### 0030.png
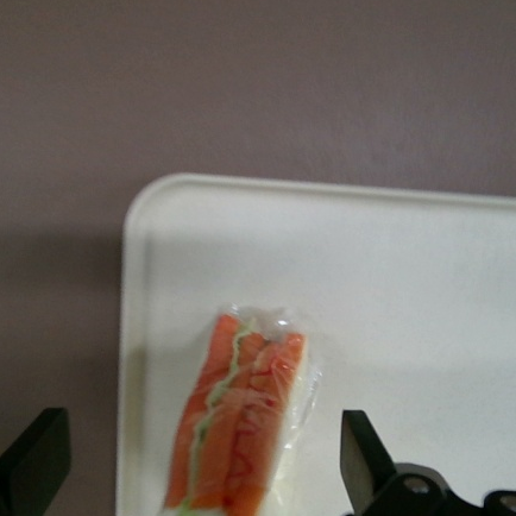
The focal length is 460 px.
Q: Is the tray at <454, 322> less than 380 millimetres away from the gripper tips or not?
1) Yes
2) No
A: 1) Yes
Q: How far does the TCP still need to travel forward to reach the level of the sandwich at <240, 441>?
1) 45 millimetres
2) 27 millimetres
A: 2) 27 millimetres
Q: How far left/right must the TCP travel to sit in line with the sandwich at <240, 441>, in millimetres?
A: 11 millimetres right.
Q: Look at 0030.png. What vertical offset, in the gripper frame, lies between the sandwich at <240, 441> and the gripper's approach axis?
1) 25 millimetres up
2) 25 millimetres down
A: 2) 25 millimetres down
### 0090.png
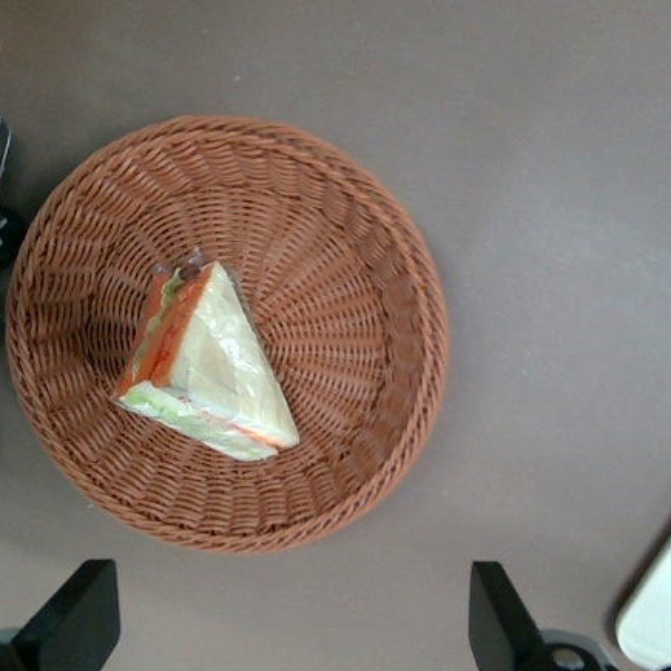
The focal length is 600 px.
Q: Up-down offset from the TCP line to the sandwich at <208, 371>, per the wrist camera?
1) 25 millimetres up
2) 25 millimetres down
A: 1) 25 millimetres up
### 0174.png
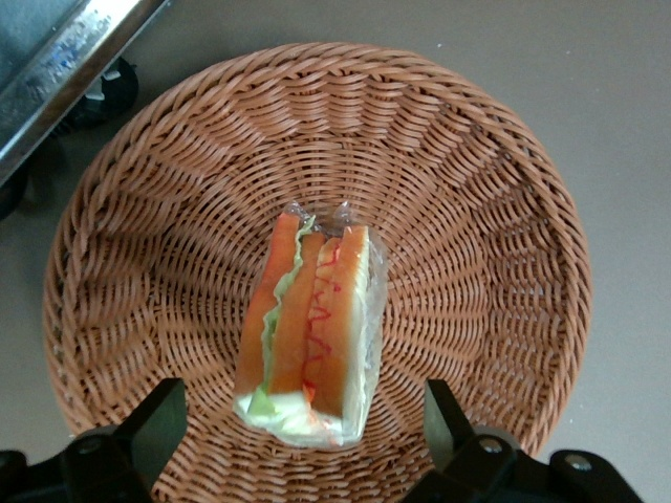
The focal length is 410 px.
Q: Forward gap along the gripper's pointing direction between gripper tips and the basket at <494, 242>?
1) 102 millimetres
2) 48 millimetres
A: 1) 102 millimetres
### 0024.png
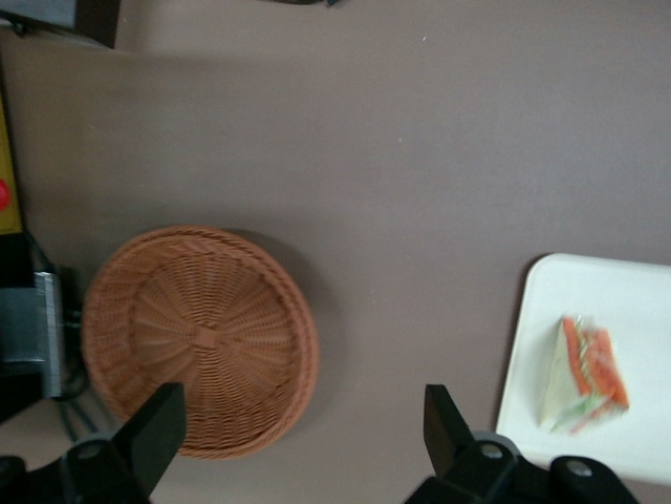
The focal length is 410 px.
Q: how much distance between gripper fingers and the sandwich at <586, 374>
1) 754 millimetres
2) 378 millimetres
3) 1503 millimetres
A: 2) 378 millimetres
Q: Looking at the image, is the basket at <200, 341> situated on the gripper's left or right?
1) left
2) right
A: 1) left
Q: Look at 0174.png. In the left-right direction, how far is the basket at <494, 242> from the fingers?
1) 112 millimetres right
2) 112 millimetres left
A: 1) 112 millimetres right
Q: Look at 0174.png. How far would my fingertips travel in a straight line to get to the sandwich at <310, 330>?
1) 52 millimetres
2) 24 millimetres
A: 2) 24 millimetres
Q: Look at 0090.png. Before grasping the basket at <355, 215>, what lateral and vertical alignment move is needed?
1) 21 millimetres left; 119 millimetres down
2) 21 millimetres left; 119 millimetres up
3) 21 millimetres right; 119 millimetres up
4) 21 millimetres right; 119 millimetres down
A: 3) 21 millimetres right; 119 millimetres up
